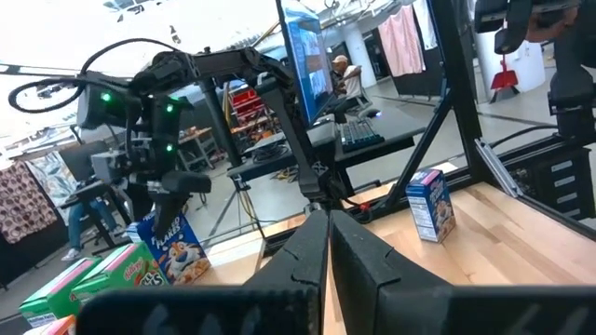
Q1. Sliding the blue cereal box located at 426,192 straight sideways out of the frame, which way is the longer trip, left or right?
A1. Left

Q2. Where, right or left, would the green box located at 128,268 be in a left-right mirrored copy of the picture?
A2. Right

